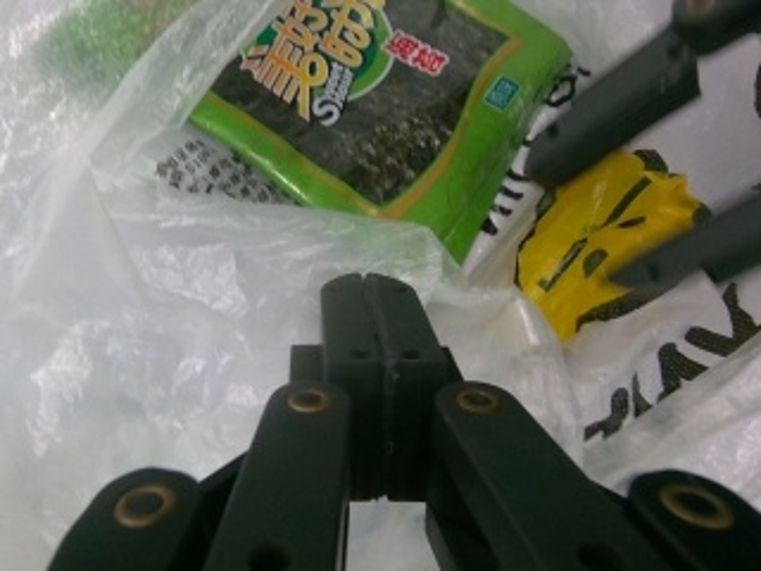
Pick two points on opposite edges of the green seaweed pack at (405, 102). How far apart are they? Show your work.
Actual span ~ 8.7 cm
Endpoints: (265, 29), (507, 156)
Apparent span = sqrt((507 - 265)**2 + (156 - 29)**2) = 273 px
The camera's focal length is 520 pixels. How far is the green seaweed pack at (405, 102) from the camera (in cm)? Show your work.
Distance = focal length * actual span / apparent span = 520 * 8.7 / 273 = 16.6 cm
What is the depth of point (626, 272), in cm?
13.2
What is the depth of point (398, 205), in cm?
14.7
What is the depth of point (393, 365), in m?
0.076
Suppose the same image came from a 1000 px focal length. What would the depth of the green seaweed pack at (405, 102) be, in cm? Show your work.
Distance = focal length * actual span / apparent span = 1000 * 8.7 / 273 = 31.9 cm
